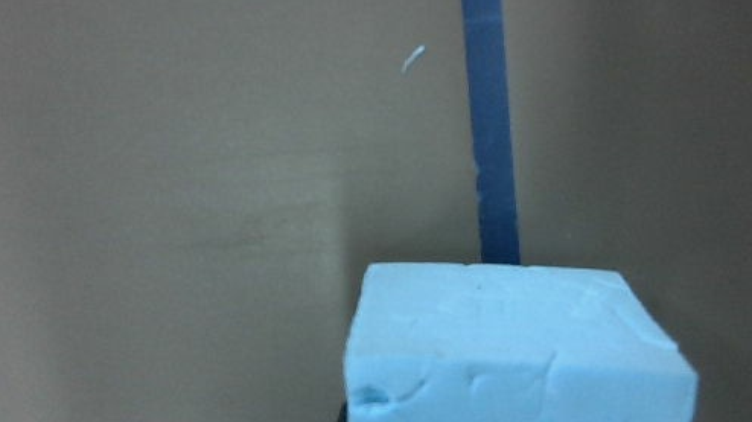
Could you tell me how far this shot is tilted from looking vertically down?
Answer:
12°
